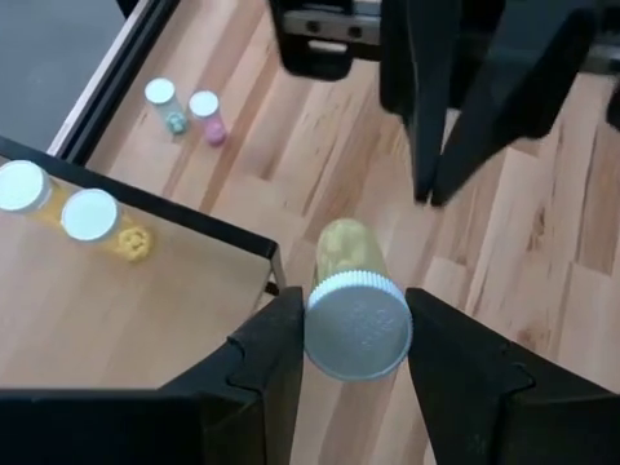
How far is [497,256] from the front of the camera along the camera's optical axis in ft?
1.354

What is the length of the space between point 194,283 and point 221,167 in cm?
20.4

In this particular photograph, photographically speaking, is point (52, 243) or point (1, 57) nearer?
point (52, 243)

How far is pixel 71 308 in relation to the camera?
0.835 feet

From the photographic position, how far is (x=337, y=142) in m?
0.445

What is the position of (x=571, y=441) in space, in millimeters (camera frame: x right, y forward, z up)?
(29, 45, -23)

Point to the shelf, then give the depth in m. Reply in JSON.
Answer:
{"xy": [49, 310], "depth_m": 0.254}

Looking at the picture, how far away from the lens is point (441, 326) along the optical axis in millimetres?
80

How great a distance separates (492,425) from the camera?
2.38 inches

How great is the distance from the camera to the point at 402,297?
0.322 feet

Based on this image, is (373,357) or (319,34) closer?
(373,357)

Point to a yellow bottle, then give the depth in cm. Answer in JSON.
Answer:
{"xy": [350, 291], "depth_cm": 9.7}

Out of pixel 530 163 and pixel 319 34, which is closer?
pixel 319 34

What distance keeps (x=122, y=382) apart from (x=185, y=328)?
0.152ft

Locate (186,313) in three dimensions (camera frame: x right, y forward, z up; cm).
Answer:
(-7.4, 25.5, -4.9)

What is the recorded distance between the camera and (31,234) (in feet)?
0.872

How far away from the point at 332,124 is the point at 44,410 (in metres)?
0.439

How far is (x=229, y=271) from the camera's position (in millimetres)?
261
